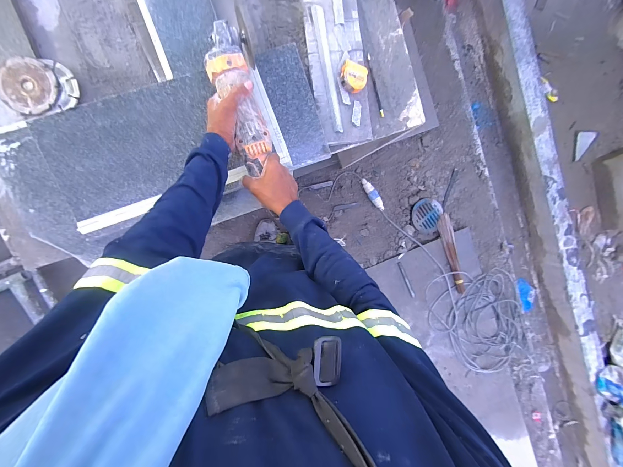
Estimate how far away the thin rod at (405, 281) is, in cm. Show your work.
Opposite edges: (398, 261), (413, 297)
Real span ≈ 22.3 cm
Apparent span = √((413 - 398)² + (297 - 261)²) = 39 px
Focal length ≈ 260 px
Distance = focal length · real span / apparent span = 260 · 22.3 / 39 = 148.7 cm
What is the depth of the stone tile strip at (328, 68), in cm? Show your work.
Opposite edges: (315, 4), (341, 132)
Real span ≈ 30.1 cm
Apparent span = √((341 - 315)² + (132 - 4)²) = 131 px
Distance = focal length · real span / apparent span = 260 · 30.1 / 131 = 59.7 cm
